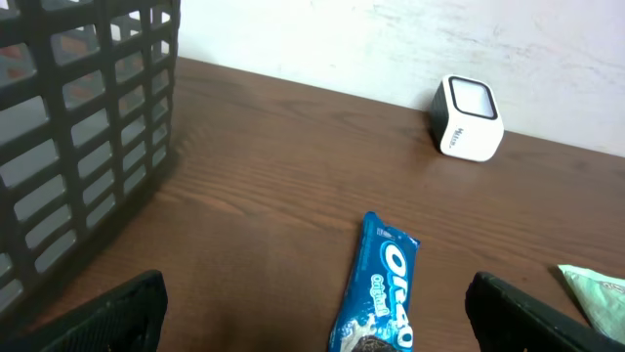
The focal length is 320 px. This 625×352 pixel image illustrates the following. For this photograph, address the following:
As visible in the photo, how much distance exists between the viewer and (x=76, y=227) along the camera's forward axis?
0.640ft

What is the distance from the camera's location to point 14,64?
0.417 ft

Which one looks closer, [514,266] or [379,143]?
[514,266]

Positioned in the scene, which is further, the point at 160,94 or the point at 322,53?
the point at 322,53

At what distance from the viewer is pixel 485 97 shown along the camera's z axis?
1.639 ft

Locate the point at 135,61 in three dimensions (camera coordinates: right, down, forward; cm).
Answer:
(-11.5, -7.3, 20.1)

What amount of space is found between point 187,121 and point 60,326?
0.384 metres

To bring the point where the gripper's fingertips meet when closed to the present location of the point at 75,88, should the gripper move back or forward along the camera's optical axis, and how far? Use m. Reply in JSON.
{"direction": "forward", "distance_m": 0.060}

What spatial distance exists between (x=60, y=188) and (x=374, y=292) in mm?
213

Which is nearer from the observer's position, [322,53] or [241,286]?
[241,286]

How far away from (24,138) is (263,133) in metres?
0.300

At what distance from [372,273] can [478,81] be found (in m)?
0.418

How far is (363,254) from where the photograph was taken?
265 millimetres

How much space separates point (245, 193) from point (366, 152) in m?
0.192

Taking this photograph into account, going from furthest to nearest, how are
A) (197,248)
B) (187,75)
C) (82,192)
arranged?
1. (187,75)
2. (197,248)
3. (82,192)

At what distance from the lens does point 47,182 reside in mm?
165

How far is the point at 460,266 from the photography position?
0.316m

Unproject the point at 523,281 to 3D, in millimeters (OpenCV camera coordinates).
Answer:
(210, 106, 317)

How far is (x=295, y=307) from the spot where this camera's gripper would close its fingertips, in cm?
16.6

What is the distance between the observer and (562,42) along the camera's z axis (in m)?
0.523

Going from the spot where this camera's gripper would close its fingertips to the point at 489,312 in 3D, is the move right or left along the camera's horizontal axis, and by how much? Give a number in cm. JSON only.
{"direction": "right", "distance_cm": 4.8}

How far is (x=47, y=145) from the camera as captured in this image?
151 mm

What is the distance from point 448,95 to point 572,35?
0.247 m

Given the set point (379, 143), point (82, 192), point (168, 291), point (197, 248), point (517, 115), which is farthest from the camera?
point (517, 115)

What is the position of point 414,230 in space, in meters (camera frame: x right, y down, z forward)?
(0.107, 0.058, 0.343)

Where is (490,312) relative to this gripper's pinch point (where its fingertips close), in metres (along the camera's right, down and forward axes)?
(0.048, 0.002, -0.012)

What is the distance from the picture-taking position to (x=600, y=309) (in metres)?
0.282
